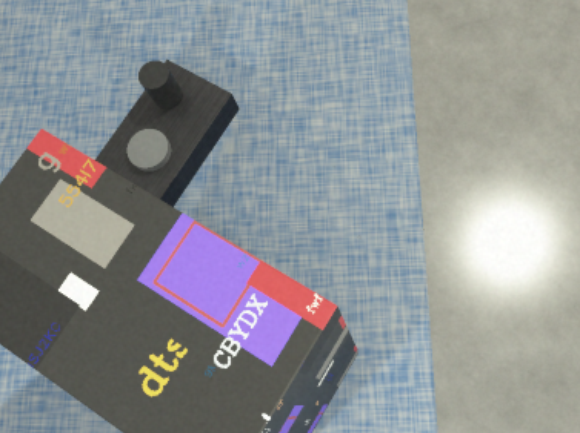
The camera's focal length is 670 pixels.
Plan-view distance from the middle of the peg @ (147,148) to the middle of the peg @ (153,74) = 0.05 metres
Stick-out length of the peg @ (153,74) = 0.04 metres
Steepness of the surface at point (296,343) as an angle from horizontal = 0 deg
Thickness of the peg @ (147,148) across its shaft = 0.03 metres
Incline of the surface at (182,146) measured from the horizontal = 1 deg
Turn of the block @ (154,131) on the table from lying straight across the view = 58 deg
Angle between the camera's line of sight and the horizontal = 73 deg
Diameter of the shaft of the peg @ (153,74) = 0.02 metres
